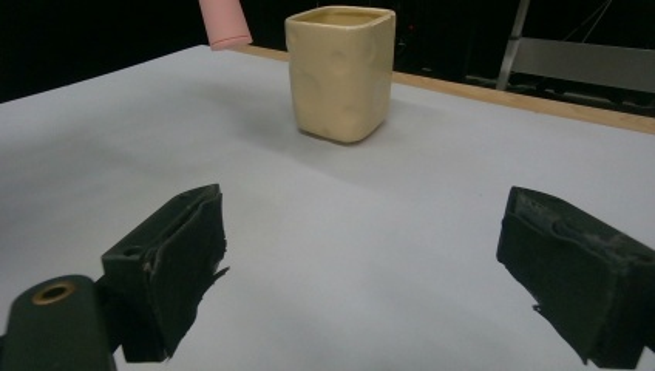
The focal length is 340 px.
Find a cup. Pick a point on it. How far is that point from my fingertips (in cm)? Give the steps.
Where the fingertips would meet: pixel (353, 204), depth ~ 11.2 cm
Cup: pixel (340, 36), depth ~ 26.9 cm
Ahead = object depth - fingertip depth = 26.9 - 11.2 = 15.7 cm
Right of the fingertips ~ 0.2 cm
Down from the fingertips ~ -12.6 cm
Distance = sqrt(ahead**2 + right**2 + down**2) = sqrt(15.7**2 + 0.2**2 + (-12.6)**2) = 20.1 cm
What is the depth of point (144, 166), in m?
0.321
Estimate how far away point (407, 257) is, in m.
0.220
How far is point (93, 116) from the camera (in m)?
0.416
